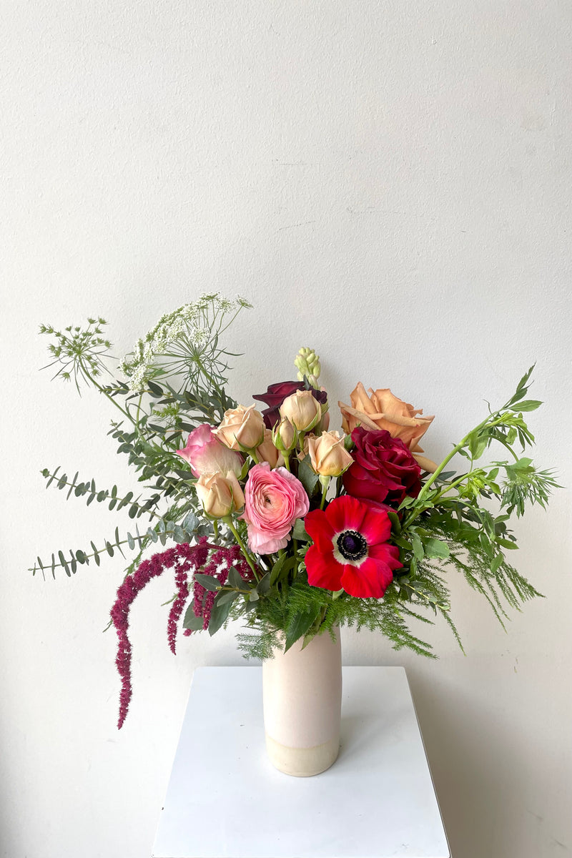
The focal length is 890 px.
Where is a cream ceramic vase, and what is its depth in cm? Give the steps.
Pixel: (304, 705)
Opposite edges: (297, 776), (312, 638)
Size in pixels = √((312 - 297)² + (776 - 638)²) = 139 px
Actual size ≈ 13.8 cm
Depth = focal length × actual size / size in pixels = 890 × 13.8 / 139 = 88.4 cm
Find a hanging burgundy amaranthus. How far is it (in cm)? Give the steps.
Pixel: (154, 570)
Opposite edges: (117, 726), (209, 544)
Size in pixels = √((209 - 117)² + (726 - 544)²) = 204 px
Actual size ≈ 18.3 cm
Depth = focal length × actual size / size in pixels = 890 × 18.3 / 204 = 79.8 cm
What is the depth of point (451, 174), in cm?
97.9
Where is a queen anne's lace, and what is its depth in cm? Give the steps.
Pixel: (177, 334)
Opposite edges: (124, 373), (241, 297)
Size in pixels = √((241 - 124)² + (373 - 297)²) = 140 px
Actual size ≈ 14.5 cm
Depth = focal length × actual size / size in pixels = 890 × 14.5 / 140 = 92.2 cm
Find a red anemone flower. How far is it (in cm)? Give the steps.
Pixel: (351, 548)
Opposite edges: (328, 503), (377, 598)
Size in pixels = √((377 - 328)² + (598 - 503)²) = 107 px
Actual size ≈ 9.3 cm
Depth = focal length × actual size / size in pixels = 890 × 9.3 / 107 = 77.4 cm
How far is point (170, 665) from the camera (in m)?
1.092
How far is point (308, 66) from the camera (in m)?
0.957
